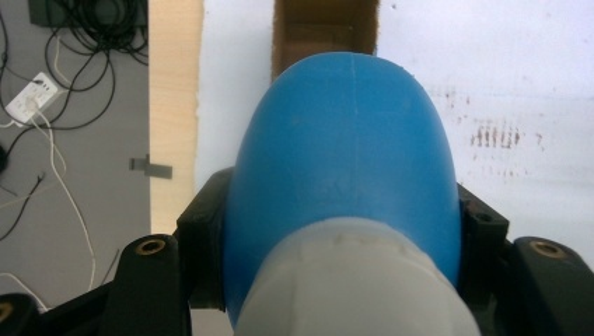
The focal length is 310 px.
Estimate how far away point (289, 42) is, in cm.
43.8
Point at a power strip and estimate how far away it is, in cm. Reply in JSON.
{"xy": [32, 95], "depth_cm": 115.8}
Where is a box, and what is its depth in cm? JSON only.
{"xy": [324, 27], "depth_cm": 43.5}
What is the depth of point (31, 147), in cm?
118.8
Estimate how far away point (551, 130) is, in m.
0.452
